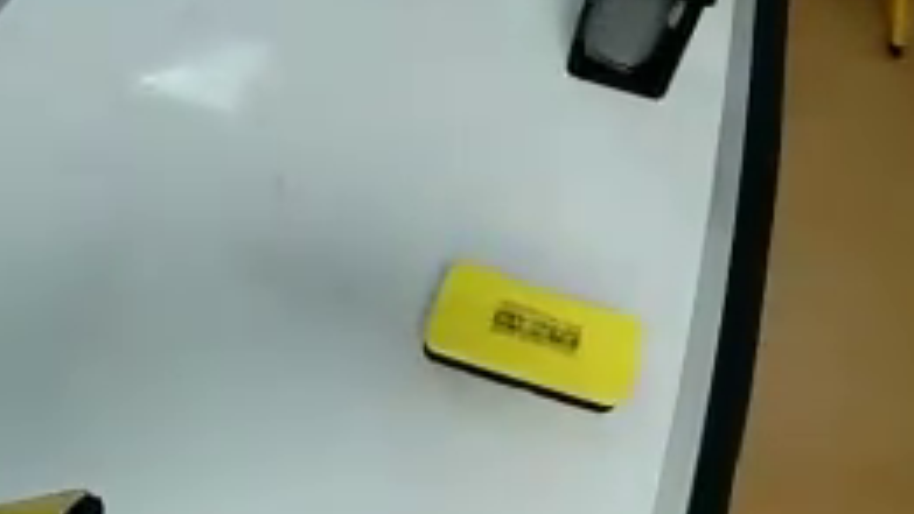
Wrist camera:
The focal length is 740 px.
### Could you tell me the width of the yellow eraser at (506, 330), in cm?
5

